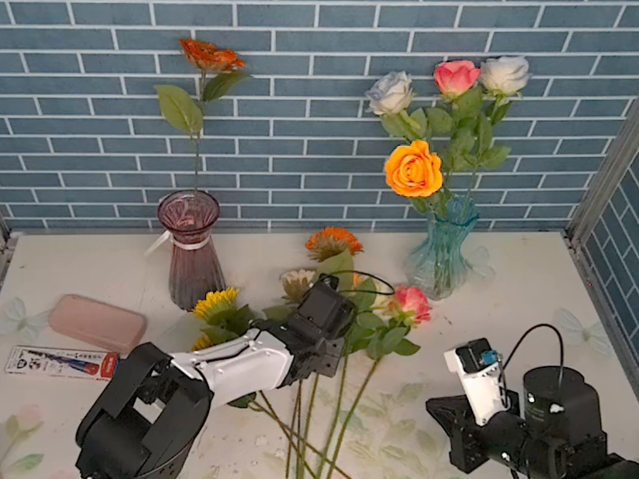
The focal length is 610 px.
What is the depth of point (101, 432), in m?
0.58
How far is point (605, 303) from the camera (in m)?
1.19
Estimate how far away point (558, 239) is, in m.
1.25
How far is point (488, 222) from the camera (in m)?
1.27
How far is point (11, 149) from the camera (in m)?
1.11
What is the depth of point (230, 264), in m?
1.16
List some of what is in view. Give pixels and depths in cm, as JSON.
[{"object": "pink rose tall", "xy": [464, 126], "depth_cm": 97.0}, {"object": "orange yellow rose", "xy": [412, 170], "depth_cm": 82.7}, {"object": "pink rose small", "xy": [411, 306], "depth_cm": 107.2}, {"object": "blue glass vase", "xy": [439, 265], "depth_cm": 108.3}, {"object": "purple glass vase", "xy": [191, 214], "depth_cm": 101.1}]
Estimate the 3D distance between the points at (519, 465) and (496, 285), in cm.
57.2
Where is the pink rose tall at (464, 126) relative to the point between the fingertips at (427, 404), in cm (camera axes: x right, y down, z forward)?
10.4, -40.8, 17.5
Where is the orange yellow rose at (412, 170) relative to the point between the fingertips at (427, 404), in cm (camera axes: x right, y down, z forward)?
-1.3, -31.2, 3.2
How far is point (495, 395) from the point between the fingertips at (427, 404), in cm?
12.0
